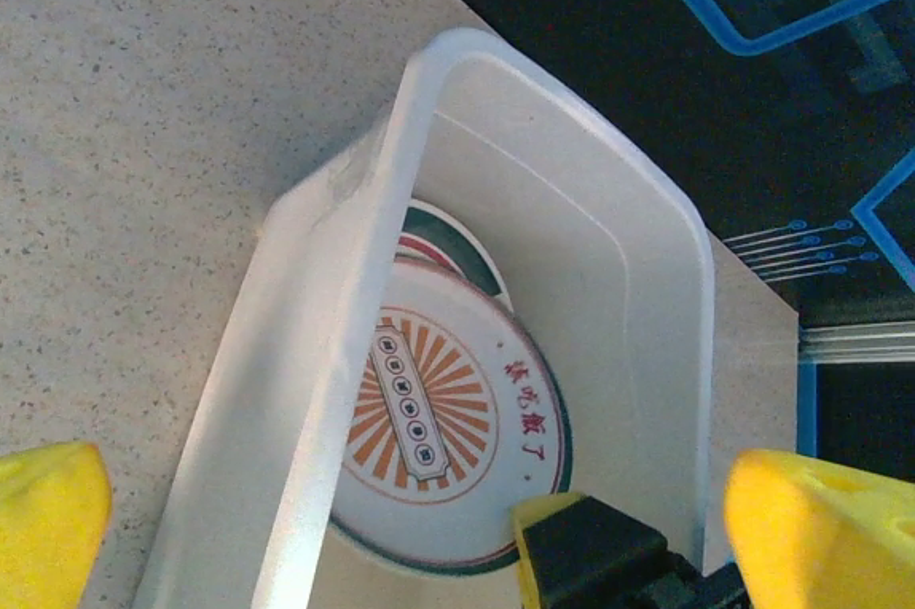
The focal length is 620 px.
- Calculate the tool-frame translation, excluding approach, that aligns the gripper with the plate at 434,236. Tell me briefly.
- Go 1.2 centimeters to the right and 9.8 centimeters down.
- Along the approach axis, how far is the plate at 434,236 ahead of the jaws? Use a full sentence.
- The plate at 434,236 lies ahead of the gripper tips, along the gripper axis, by 29.1 centimeters.
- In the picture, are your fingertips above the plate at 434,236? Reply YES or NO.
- NO.
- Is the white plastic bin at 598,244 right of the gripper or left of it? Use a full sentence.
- With the gripper as reference, the white plastic bin at 598,244 sits to the right.
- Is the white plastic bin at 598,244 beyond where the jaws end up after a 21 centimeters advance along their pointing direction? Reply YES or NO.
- YES
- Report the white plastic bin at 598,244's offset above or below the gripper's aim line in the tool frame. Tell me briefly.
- Go 10.0 centimeters down.
